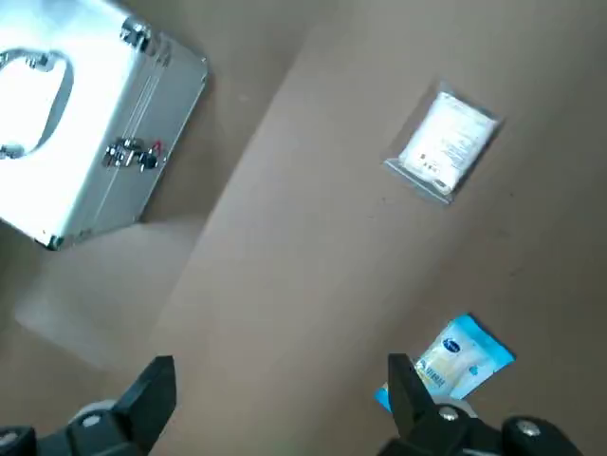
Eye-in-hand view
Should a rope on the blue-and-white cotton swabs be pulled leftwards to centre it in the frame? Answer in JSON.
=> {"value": "yes"}
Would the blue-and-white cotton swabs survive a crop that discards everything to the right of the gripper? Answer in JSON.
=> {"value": "no"}
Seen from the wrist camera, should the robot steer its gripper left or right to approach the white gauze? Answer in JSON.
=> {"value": "right"}
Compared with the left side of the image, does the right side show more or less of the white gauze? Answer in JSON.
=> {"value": "more"}
